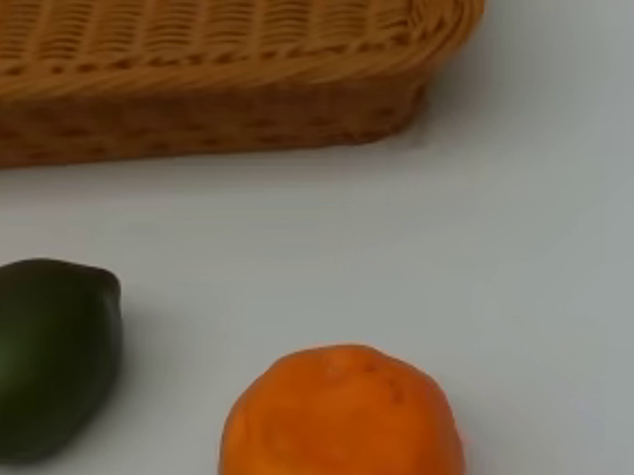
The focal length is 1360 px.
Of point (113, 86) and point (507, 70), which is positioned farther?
point (507, 70)

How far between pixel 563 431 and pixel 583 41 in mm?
212

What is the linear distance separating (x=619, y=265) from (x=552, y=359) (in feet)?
0.17

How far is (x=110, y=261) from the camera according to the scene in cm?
53.7

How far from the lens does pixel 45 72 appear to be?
51.8cm

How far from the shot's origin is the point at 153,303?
1.700ft

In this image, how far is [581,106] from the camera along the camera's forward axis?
0.56m

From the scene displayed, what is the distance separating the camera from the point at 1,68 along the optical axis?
1.723ft

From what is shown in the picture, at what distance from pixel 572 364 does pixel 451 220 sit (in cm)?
8.6

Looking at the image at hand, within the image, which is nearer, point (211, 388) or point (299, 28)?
point (211, 388)

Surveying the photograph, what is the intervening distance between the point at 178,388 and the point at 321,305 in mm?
60

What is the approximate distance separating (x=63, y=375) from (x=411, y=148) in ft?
0.59

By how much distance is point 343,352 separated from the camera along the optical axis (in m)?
0.41

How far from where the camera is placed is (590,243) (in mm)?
509

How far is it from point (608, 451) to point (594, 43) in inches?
8.60

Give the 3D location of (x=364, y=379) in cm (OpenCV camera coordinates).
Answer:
(1.4, 4.2, 40.0)

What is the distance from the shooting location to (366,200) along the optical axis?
0.54 m

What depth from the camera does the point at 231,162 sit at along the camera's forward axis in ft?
1.86

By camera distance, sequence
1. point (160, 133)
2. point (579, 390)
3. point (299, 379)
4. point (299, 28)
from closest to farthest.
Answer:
point (299, 379) < point (579, 390) < point (160, 133) < point (299, 28)

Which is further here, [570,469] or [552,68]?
[552,68]

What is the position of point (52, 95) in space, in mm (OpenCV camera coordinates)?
(-95, -52, 513)

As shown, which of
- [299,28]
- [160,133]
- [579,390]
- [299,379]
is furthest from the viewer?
[299,28]

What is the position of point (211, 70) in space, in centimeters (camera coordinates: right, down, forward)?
(-3.8, -6.0, 50.2)
